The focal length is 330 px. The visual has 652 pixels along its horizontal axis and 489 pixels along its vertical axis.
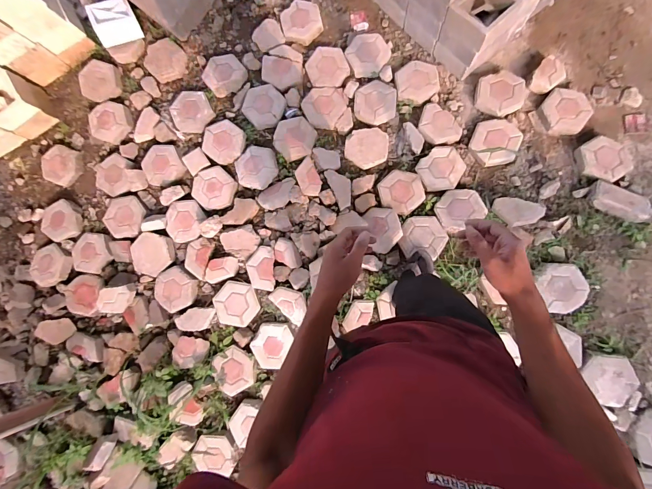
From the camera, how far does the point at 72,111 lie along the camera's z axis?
5.845ft

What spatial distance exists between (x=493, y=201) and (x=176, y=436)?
5.746 ft

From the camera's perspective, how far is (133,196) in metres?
1.648

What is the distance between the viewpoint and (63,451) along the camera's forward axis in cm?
152.6

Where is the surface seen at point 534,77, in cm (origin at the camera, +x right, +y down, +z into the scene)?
(94.1, -75.5, 147.6)

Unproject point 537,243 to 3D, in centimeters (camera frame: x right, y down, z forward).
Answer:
(90.3, -0.3, 139.5)

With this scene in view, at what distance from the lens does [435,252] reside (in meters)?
1.408

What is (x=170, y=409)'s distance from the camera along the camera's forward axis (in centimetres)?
141.4

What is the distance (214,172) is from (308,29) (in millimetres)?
862

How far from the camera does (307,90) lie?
1.649m

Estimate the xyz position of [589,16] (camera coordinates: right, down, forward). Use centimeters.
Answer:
(124.4, -107.7, 154.1)

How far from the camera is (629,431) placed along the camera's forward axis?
4.241 ft

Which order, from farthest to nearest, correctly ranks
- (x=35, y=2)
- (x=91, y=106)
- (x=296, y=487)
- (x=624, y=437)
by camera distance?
(x=91, y=106) > (x=35, y=2) > (x=624, y=437) > (x=296, y=487)

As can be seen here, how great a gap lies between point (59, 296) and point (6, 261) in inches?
16.49

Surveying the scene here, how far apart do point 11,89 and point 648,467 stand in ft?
11.151

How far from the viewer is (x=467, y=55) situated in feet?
4.676

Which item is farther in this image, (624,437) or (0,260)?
(0,260)

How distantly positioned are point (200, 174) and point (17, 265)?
110.0 cm

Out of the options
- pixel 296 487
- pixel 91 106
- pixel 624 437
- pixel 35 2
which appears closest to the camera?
pixel 296 487

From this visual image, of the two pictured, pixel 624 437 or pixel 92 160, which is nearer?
pixel 624 437

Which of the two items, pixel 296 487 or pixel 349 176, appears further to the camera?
pixel 349 176

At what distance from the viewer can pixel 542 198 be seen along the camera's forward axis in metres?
1.442

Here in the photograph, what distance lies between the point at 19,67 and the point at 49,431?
181.2 centimetres
